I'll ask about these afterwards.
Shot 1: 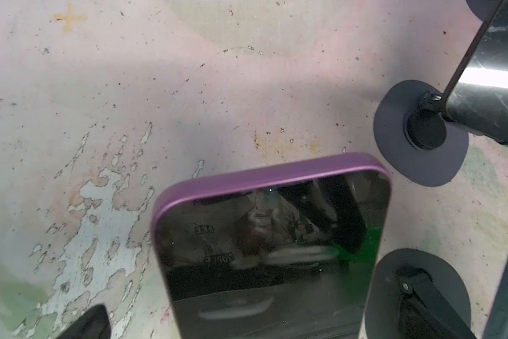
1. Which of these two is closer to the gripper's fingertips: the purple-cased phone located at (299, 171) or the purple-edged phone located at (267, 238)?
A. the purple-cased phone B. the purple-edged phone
B.
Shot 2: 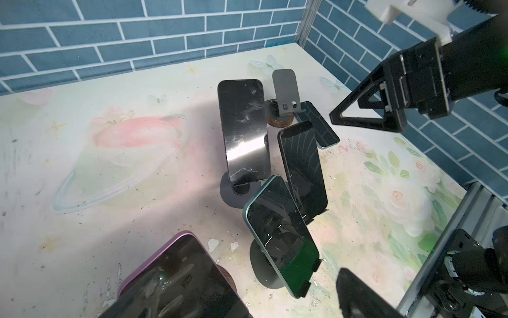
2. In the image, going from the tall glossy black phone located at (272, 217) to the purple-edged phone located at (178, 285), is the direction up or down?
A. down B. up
A.
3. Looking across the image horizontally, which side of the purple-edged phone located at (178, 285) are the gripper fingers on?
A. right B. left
A.
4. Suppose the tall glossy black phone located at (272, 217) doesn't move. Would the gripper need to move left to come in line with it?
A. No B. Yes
A.
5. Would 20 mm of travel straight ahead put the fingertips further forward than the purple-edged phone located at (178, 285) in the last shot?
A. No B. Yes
A.
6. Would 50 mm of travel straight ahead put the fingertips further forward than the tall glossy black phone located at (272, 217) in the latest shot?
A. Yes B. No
B.
